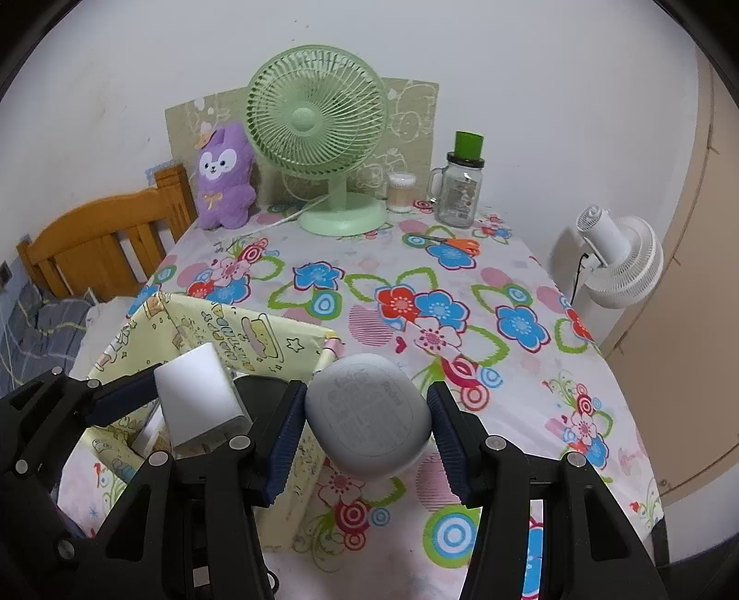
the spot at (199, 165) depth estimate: 45.0 cm
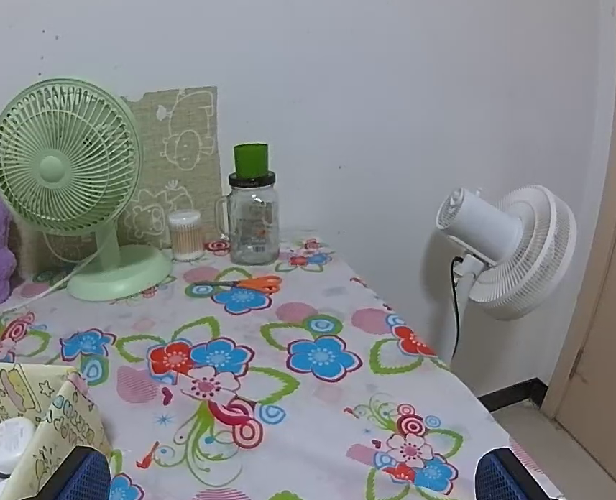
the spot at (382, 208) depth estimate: 91.1 cm
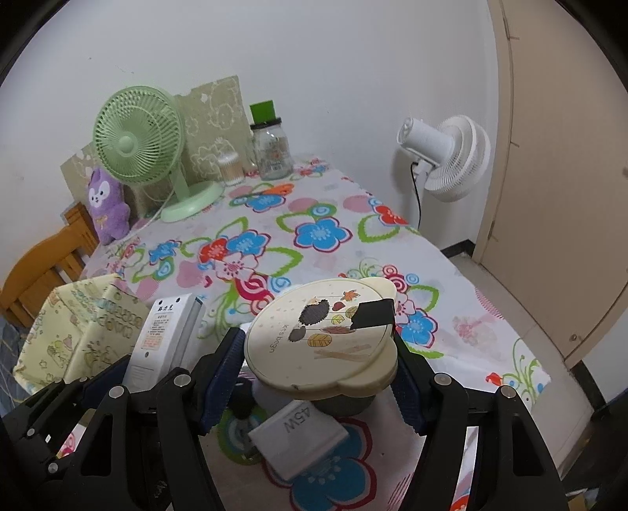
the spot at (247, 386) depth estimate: 19.0 cm
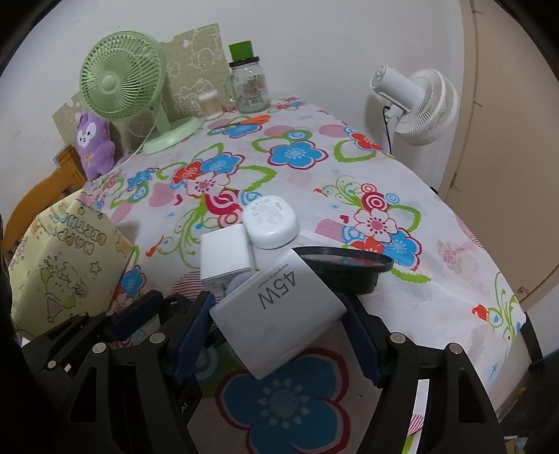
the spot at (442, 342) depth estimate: 10.4 cm
